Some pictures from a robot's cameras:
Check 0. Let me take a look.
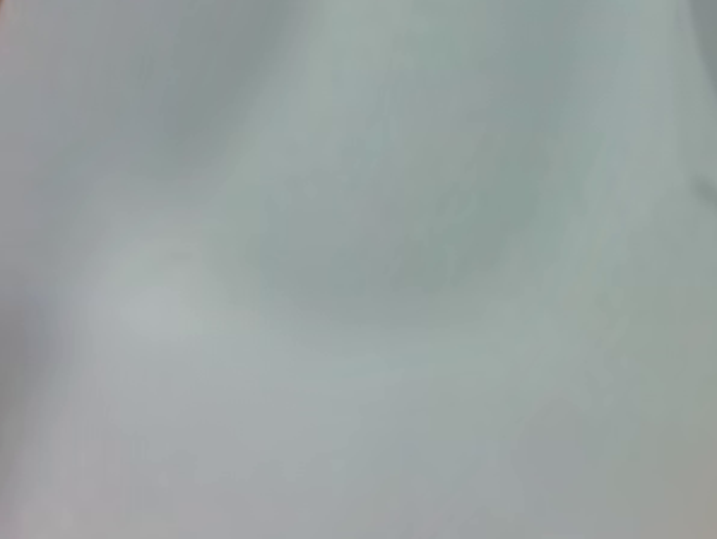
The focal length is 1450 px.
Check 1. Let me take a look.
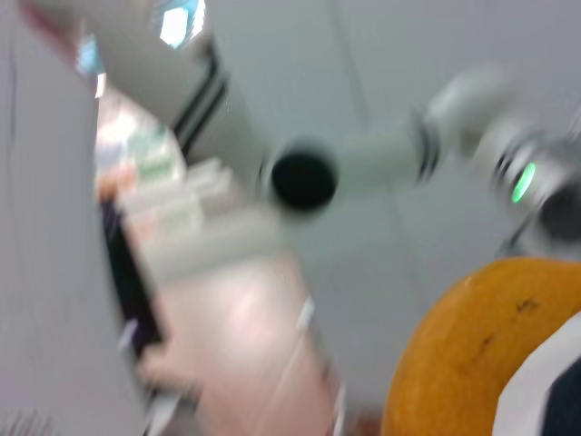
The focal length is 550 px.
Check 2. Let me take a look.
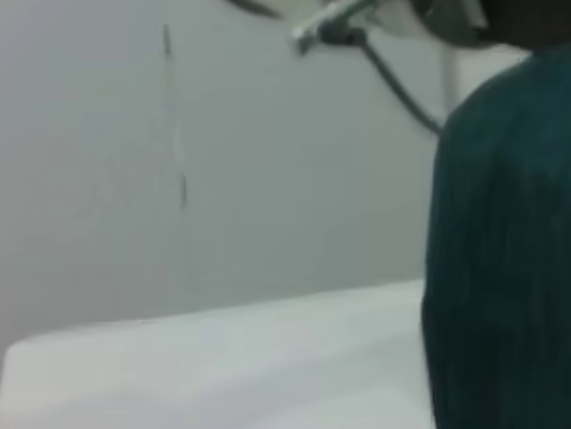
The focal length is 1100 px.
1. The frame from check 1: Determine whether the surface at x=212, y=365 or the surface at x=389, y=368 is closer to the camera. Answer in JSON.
{"estimate": "surface at x=389, y=368"}
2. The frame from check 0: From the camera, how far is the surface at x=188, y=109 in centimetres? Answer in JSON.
{"estimate_cm": 27.7}
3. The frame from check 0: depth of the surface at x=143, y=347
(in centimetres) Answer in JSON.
{"estimate_cm": 26.4}
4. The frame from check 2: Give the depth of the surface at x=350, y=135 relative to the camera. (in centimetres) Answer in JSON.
{"estimate_cm": 145.5}
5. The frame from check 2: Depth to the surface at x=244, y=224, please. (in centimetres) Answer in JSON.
{"estimate_cm": 146.8}
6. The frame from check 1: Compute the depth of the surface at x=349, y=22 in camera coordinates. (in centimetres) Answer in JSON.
{"estimate_cm": 140.1}
